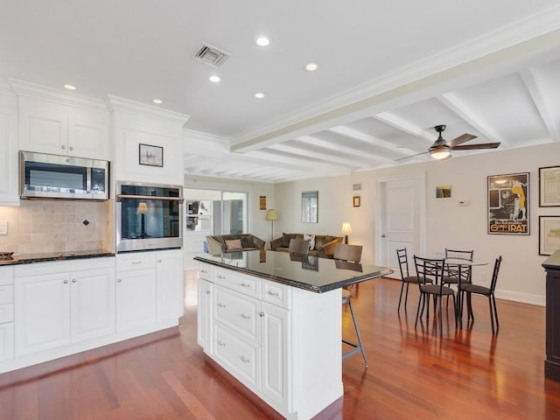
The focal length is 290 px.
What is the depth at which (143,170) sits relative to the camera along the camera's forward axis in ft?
11.1

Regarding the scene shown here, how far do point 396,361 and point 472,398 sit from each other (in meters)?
0.64

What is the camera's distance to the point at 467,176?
17.1ft

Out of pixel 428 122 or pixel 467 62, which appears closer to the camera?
pixel 467 62

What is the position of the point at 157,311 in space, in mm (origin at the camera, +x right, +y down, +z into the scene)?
(-1437, 1191, 3424)

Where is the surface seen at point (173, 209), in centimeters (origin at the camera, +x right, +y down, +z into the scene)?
(-131, -1, 361)

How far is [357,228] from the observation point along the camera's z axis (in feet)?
23.2

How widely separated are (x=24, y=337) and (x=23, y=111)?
2.09 metres

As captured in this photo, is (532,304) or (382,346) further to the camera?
(532,304)

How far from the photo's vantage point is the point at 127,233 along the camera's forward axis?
127 inches

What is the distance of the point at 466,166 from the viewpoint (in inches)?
206

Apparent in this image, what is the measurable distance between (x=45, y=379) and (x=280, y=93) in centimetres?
330

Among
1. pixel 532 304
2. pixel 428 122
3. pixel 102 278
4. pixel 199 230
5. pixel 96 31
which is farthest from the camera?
pixel 199 230

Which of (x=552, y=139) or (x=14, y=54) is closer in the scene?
(x=14, y=54)

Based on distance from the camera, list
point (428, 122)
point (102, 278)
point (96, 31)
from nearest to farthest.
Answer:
1. point (96, 31)
2. point (102, 278)
3. point (428, 122)

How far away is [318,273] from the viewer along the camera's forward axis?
7.05ft

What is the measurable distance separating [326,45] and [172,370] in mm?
2940

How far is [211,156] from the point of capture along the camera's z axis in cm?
457

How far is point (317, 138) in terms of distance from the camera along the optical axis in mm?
4520

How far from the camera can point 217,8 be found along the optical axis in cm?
175

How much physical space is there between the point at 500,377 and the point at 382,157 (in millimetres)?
3978

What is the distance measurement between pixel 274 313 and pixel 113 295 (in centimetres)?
207

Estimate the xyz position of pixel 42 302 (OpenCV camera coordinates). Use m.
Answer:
(-2.18, 0.85, 2.69)
